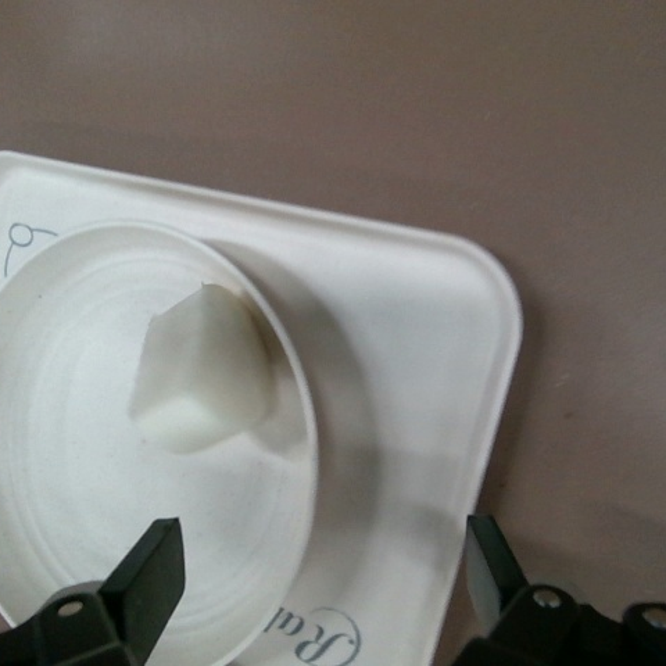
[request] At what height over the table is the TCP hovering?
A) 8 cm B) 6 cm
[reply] B
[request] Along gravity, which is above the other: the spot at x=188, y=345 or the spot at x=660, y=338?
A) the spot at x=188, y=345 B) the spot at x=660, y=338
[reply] A
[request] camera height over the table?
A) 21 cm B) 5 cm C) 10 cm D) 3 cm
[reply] A
